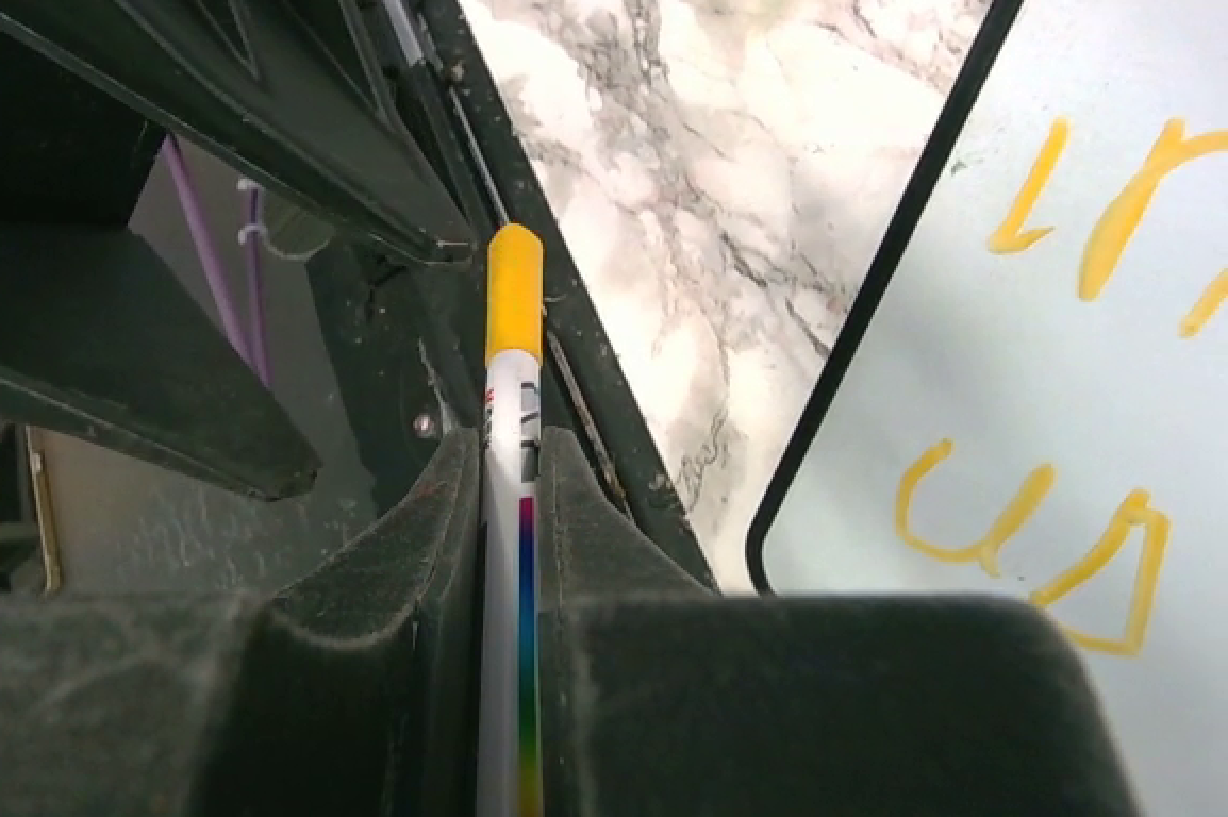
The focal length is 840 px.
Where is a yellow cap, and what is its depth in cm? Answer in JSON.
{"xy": [516, 252], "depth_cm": 18.2}
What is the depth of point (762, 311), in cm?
33.1
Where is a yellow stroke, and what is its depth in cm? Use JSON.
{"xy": [1037, 486], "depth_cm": 19.8}
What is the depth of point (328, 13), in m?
0.143
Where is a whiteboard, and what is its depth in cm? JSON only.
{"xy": [1018, 439], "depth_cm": 19.9}
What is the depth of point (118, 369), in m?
0.148
